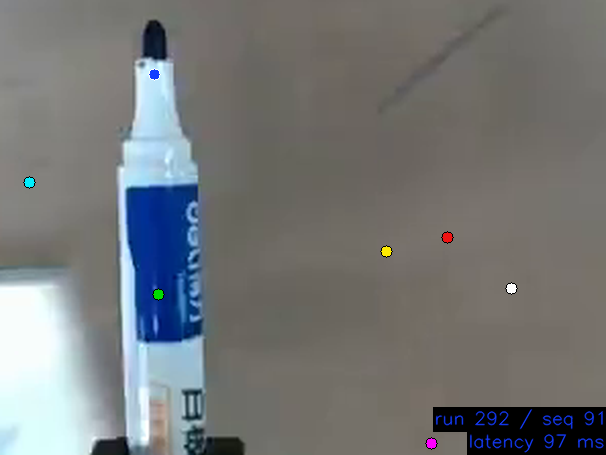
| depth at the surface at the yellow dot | 0.246 meters |
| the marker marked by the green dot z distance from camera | 0.129 meters |
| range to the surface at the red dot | 0.240 meters |
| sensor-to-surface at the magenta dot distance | 0.276 meters |
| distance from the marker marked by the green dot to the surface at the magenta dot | 0.172 meters |
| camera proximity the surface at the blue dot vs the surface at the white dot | The surface at the blue dot |
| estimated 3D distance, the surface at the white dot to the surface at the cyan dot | 0.158 meters |
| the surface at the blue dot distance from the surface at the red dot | 0.131 meters |
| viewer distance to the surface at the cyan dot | 0.259 meters |
